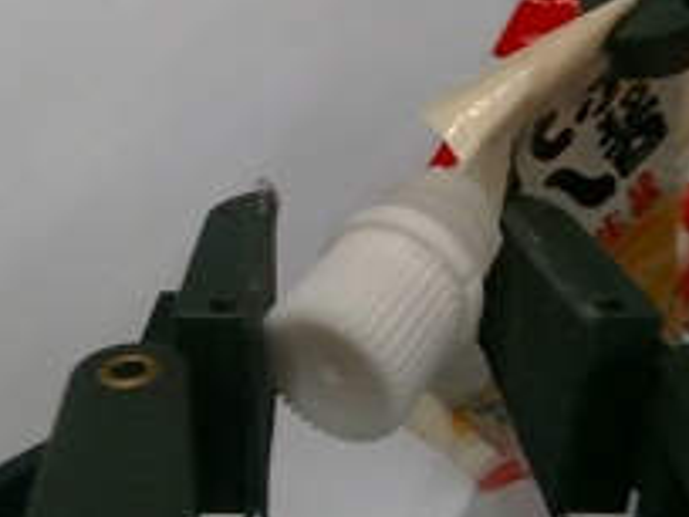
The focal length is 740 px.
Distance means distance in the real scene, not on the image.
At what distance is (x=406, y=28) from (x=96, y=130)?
15.1 cm

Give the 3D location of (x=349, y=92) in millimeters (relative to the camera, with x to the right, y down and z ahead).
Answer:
(2, -71, 313)

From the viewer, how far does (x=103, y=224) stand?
265mm

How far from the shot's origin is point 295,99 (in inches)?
12.16

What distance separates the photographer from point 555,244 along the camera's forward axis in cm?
8.7

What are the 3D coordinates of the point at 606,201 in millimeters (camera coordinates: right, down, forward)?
(46, -10, 133)

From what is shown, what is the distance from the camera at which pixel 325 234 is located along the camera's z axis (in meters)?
0.265

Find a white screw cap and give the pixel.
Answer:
(373,326)

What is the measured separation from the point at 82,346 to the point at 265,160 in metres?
0.101

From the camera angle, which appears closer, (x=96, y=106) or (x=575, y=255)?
(x=575, y=255)

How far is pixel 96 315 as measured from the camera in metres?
0.241

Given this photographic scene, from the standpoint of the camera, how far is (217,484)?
7.9 centimetres

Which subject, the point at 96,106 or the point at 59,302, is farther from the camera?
the point at 96,106

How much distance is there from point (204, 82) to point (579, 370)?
0.269 meters

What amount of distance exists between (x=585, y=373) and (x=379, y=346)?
2.0 centimetres

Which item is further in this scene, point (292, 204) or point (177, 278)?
point (292, 204)

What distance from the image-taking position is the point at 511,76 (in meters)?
0.091

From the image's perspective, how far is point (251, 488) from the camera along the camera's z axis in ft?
0.261
